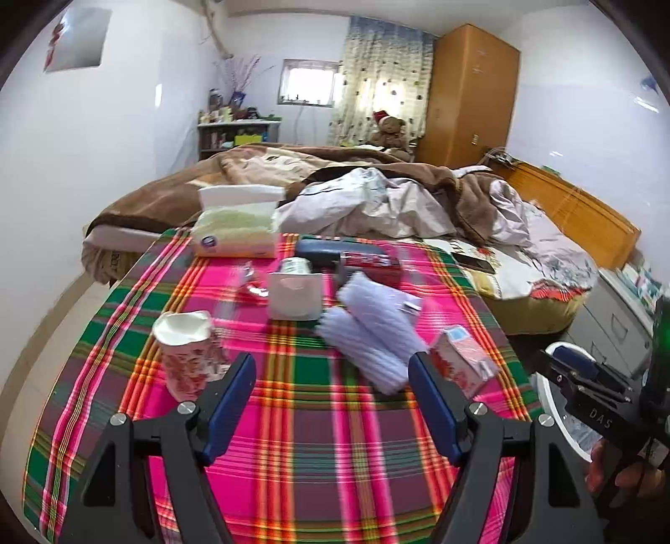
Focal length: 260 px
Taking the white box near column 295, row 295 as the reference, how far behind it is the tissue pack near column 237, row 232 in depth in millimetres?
78
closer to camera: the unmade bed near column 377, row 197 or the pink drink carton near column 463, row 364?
pink drink carton
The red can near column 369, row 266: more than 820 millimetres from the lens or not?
no
